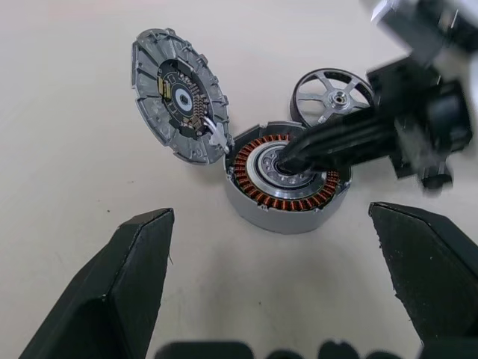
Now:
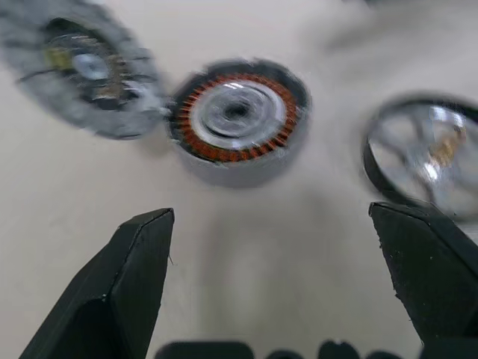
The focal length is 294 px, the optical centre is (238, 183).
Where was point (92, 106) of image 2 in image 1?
[178, 131]
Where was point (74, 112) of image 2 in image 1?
[165, 132]
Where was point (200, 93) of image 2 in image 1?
[260, 143]
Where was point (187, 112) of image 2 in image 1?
[246, 156]
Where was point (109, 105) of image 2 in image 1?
[190, 133]
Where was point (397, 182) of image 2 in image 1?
hidden
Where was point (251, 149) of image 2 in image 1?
[290, 200]
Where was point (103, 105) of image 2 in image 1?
[186, 132]
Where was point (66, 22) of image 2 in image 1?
[177, 63]
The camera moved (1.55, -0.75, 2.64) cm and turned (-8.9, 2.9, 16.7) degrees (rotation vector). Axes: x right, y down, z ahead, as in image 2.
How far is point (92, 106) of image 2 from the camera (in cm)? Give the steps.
Same point in image 1: (178, 131)
Lens distortion: small
Corrected for the turn = (178, 131) rotated by (8.9, -2.9, -16.7) degrees = (140, 105)
Disparity in x = 140 − 92 = 48 px
Pixels from centre = 140 − 238 = -98 px
Depth = (focal length × move right − pixels from centre × move ahead) / disparity = (294 × 1.55 − (-98) × 2.64) / 48 = (455.7 − (-258.72)) / 48 = 714.42 / 48 = 14.9 cm
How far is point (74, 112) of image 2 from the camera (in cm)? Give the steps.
Same point in image 1: (165, 132)
Lens distortion: small
Corrected for the turn = (165, 132) rotated by (8.9, -2.9, -16.7) degrees = (127, 110)
Disparity in x = 127 − 74 = 53 px
Pixels from centre = 127 − 238 = -111 px
Depth = (focal length × move right − pixels from centre × move ahead) / disparity = (294 × 1.55 − (-111) × 2.64) / 53 = (455.7 − (-293.04)) / 53 = 748.74 / 53 = 14.1 cm
